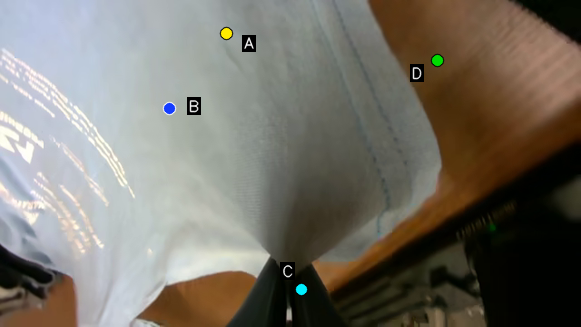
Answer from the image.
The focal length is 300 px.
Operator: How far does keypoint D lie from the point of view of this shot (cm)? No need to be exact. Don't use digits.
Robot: Sixteen centimetres
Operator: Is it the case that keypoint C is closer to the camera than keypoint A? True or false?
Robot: True
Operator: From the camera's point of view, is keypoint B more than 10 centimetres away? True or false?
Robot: True
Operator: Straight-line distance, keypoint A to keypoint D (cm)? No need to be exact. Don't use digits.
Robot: Twelve centimetres
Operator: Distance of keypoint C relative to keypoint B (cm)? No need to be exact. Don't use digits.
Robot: Nineteen centimetres
